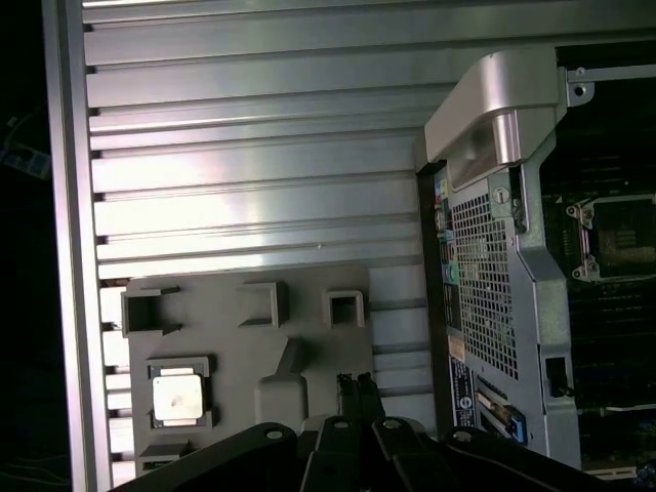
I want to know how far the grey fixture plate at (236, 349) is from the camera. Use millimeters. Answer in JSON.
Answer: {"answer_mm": 363}
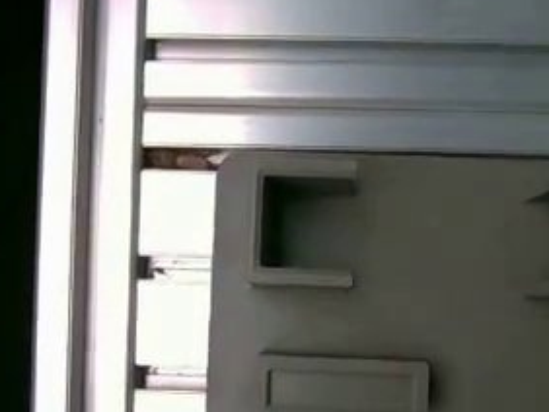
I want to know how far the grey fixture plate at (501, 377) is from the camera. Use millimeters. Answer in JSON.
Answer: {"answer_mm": 262}
